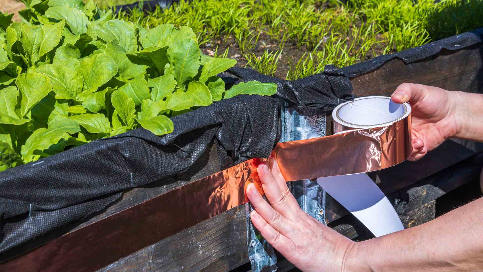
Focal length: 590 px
The green lettuce leaf at [48, 137] sits 74.6 cm from the camera.
